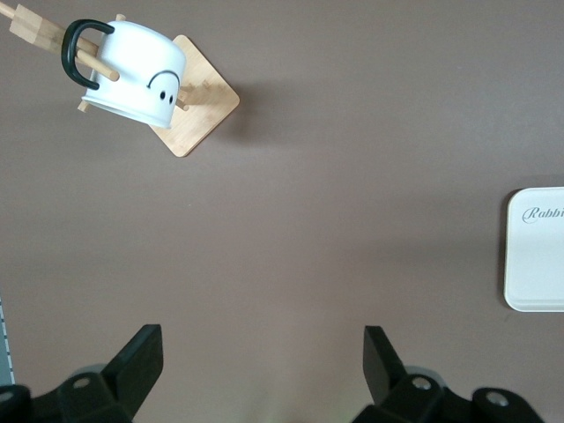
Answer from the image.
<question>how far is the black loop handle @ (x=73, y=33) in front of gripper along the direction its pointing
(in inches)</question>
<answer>6.6 in</answer>
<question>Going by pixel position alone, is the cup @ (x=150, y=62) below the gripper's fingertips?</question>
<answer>No</answer>
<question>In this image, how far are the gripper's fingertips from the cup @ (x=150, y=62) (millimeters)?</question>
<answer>310 mm</answer>
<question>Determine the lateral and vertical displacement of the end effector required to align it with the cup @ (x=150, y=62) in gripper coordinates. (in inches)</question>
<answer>Left by 5.0 in / up by 7.9 in</answer>
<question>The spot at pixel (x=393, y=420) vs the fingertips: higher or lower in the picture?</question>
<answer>Lower</answer>
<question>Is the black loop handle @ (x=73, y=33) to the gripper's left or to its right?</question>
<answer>Left</answer>
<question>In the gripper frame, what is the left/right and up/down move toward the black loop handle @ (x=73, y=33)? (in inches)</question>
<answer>Left by 7.3 in / up by 8.5 in</answer>
